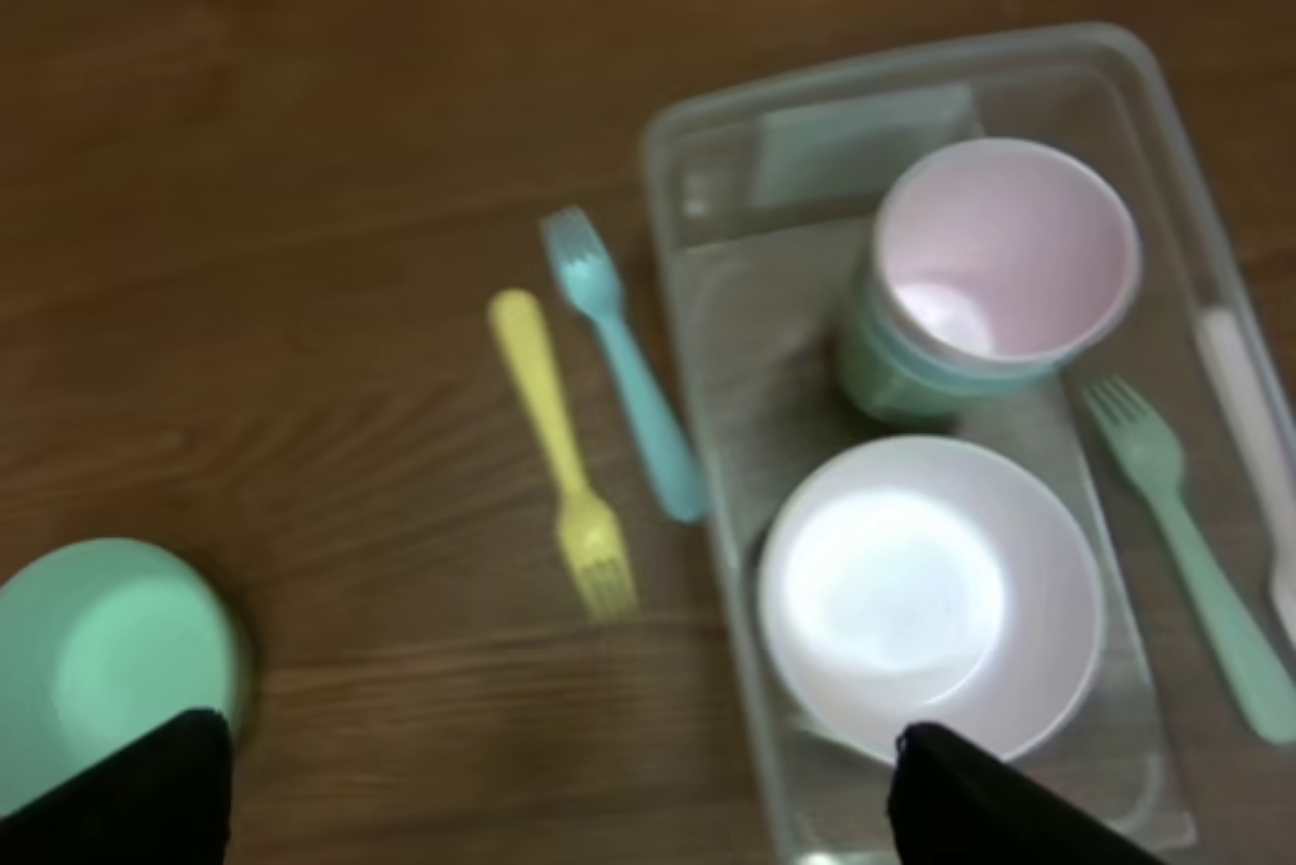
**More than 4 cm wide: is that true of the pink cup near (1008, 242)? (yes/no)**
yes

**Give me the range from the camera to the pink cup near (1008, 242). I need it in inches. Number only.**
10.4

